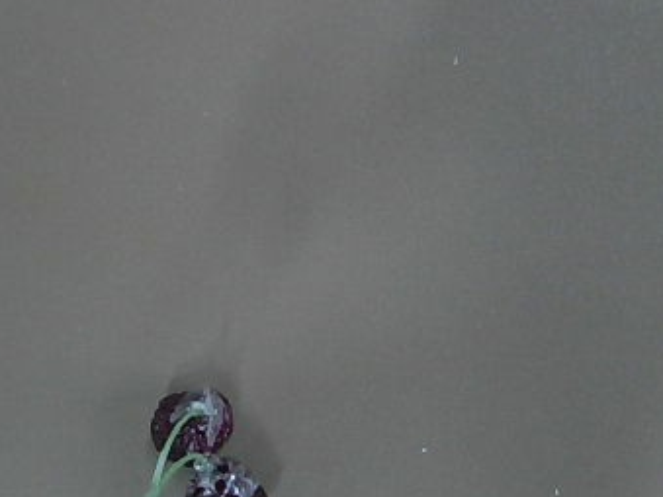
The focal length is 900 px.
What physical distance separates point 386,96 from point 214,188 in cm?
6.6

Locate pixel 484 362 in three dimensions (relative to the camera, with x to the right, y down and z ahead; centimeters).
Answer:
(4.8, 3.6, 29.7)

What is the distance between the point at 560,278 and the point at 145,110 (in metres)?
0.15

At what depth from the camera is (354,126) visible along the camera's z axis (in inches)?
11.85

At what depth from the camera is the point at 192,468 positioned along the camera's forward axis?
0.30 meters

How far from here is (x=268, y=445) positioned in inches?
12.11

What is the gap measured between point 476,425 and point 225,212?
0.350 ft

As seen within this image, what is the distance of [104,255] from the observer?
0.32m

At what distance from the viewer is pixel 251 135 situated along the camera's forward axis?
306 millimetres

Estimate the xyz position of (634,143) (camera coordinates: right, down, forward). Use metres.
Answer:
(0.094, -0.033, 0.288)

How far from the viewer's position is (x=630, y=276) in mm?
289

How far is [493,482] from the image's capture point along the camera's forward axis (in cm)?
29.7

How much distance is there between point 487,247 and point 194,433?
0.11 metres

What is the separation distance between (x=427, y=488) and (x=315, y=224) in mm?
91

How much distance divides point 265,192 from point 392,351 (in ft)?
0.22

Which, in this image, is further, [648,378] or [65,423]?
[65,423]

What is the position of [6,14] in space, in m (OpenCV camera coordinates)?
(-0.120, -0.086, 0.320)

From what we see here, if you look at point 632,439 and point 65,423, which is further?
point 65,423

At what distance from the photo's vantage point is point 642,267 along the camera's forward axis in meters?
0.29

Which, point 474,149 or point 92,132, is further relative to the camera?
point 92,132

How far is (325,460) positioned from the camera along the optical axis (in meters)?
0.30
